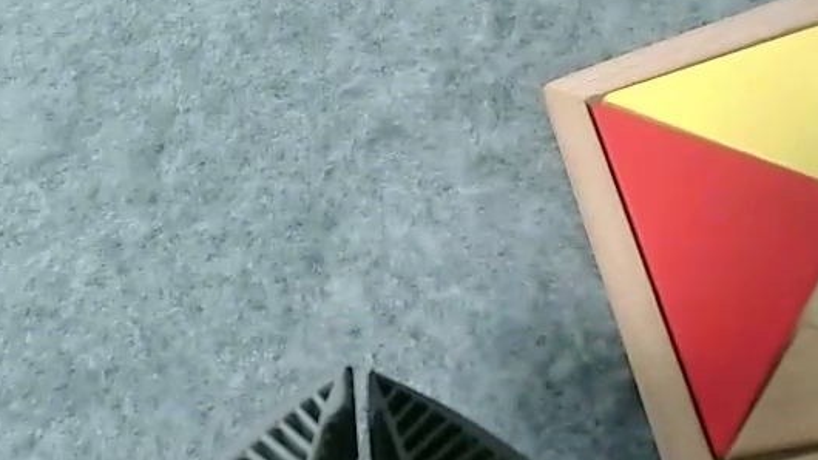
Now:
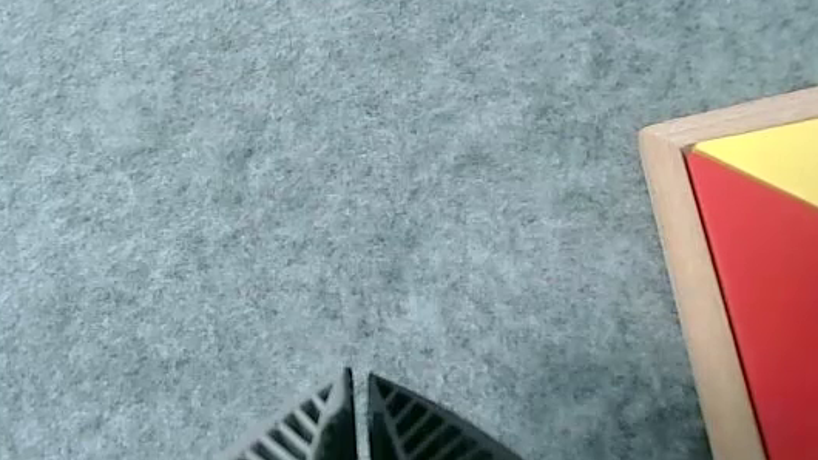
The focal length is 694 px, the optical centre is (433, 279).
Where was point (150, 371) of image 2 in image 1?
[79, 383]
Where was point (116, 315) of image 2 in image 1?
[39, 330]
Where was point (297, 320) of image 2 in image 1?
[222, 315]
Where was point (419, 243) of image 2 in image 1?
[337, 223]
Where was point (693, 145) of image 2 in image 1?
[598, 96]
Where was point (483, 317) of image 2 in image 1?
[408, 291]
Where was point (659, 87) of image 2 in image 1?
[563, 41]
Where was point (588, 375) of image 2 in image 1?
[513, 338]
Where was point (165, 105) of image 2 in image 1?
[70, 108]
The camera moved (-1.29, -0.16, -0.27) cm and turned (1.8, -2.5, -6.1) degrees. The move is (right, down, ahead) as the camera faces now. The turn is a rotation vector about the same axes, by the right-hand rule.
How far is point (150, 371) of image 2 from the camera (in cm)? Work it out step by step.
In image 1: (79, 383)
Lens distortion: small
Without the rotation = (79, 383) rotated by (-1.8, 2.5, 6.1) degrees = (105, 367)
Shift in x = 105 - 150 = -45 px
Pixels from centre = 105 - 433 = -328 px
Depth = (focal length · move right - pixels from centre · move ahead) / shift = (694 · (-1.29) - (-328) · (-0.27)) / (-45) = (-895.26 - 88.56) / (-45) = -983.82 / (-45) = 21.9 cm
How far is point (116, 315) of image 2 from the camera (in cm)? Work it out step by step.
In image 1: (39, 330)
Lens distortion: small
Without the rotation = (39, 330) rotated by (-1.8, 2.5, 6.1) degrees = (73, 311)
Shift in x = 73 - 116 = -43 px
Pixels from centre = 73 - 433 = -360 px
Depth = (focal length · move right - pixels from centre · move ahead) / shift = (694 · (-1.29) - (-360) · (-0.27)) / (-43) = (-895.26 - 97.2) / (-43) = -992.46 / (-43) = 23.1 cm
